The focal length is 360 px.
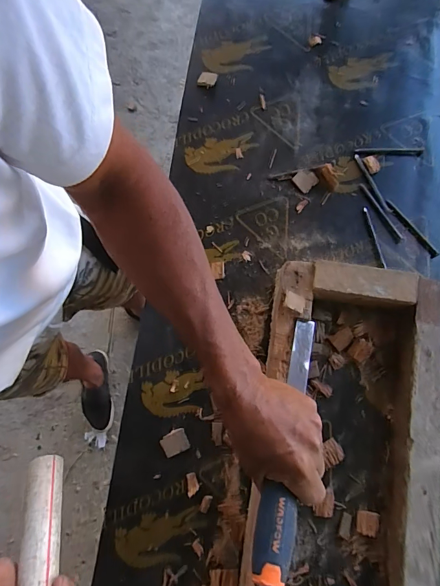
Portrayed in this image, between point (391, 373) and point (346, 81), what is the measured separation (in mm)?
443

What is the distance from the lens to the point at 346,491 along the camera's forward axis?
439mm

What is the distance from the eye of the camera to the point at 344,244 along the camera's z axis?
0.509 metres

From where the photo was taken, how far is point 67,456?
47.96 inches

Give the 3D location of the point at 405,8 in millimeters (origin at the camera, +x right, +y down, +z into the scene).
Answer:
(299, -459, 587)

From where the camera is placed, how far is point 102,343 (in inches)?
52.08

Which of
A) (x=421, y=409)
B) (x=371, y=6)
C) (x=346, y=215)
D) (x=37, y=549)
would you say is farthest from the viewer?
(x=371, y=6)

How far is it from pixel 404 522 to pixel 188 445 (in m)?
0.253

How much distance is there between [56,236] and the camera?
0.446 meters

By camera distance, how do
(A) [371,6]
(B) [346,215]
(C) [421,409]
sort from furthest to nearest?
(A) [371,6] > (B) [346,215] > (C) [421,409]

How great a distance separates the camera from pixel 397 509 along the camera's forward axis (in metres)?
0.405

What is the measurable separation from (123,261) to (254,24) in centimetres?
49.3

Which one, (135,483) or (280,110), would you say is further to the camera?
(280,110)

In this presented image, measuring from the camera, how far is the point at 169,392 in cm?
46.9

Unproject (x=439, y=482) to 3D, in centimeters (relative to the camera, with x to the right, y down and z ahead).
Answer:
(24.3, 21.1, 40.4)

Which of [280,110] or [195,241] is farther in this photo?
[280,110]

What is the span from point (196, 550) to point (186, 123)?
1.870 feet

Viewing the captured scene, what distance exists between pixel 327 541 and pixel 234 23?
744 mm

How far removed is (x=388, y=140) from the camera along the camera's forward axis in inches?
21.14

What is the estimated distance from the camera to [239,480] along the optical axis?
1.462 ft

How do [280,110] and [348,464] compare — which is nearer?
[348,464]

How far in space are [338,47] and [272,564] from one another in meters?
0.683

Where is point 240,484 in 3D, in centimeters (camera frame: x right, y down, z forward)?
(2.5, 23.3, 44.5)
